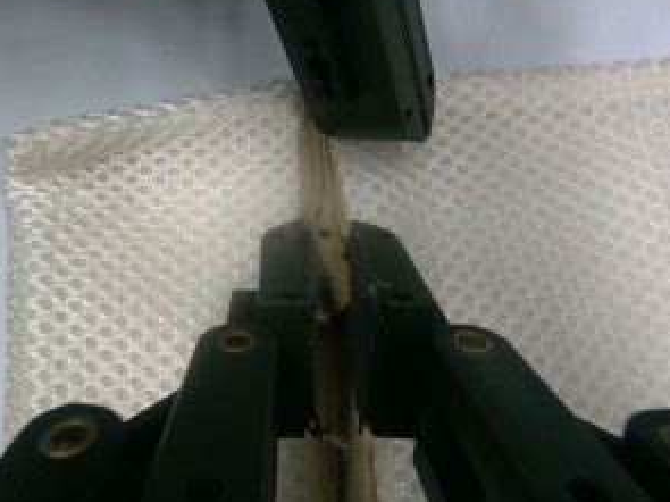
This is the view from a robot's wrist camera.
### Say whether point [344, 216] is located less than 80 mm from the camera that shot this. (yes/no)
No.

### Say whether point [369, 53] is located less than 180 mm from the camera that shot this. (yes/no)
Yes.

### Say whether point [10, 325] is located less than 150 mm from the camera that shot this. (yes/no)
Yes.

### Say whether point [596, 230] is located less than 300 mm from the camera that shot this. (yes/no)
Yes.

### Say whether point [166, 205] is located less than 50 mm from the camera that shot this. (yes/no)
No.

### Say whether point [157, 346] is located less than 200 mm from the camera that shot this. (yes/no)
Yes.

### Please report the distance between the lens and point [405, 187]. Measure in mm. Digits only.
124

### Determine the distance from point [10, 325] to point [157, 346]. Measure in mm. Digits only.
35

